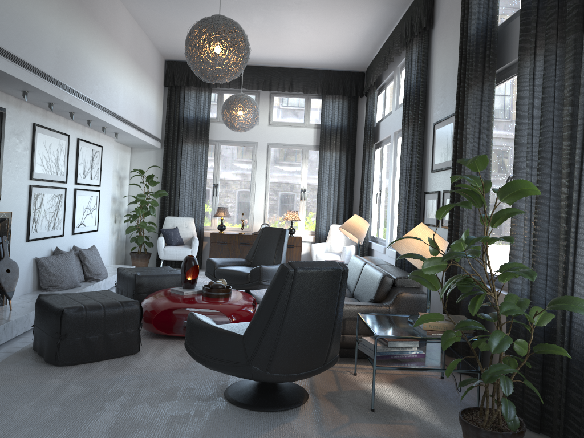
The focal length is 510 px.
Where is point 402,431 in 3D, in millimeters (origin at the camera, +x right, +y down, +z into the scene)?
(547, 1147, 2492)

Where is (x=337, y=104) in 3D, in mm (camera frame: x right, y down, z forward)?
(741, -1527, 8153)

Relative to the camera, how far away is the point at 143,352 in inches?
140

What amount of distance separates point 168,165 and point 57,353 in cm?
508

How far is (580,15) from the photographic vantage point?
93.3 inches

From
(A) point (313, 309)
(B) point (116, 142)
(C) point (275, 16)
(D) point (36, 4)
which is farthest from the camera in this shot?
(B) point (116, 142)

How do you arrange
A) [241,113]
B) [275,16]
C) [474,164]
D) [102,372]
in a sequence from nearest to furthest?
[474,164] < [102,372] < [275,16] < [241,113]

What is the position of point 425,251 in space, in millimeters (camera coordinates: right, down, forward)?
(797, 313, 3010)

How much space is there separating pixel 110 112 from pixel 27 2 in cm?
198

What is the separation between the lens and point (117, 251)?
7.69 metres

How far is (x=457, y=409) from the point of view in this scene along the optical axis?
9.20 feet

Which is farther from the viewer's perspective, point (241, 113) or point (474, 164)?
point (241, 113)

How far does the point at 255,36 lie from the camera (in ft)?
22.0

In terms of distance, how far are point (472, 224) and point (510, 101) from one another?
86cm

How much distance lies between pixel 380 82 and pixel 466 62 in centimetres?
372

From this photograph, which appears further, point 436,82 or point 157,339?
point 436,82

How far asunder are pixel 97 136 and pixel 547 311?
545 cm

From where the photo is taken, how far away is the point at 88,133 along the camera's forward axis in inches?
236

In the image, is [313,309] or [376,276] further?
[376,276]

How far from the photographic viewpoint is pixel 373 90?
7.48 meters

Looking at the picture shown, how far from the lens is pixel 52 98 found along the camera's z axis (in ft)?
14.0

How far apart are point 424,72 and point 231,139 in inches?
155

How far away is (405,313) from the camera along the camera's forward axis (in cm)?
344
